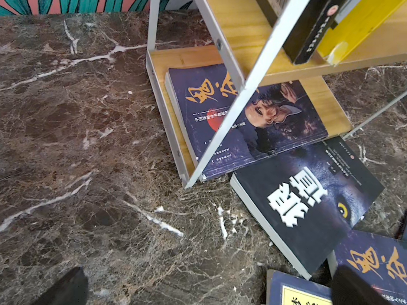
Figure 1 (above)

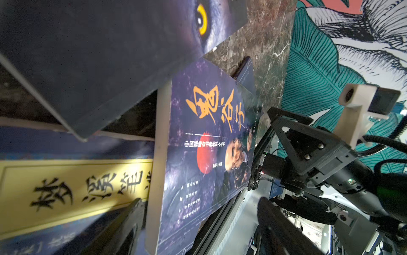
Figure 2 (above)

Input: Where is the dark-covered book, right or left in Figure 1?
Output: Right
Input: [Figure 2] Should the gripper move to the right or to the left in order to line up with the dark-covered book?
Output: Left
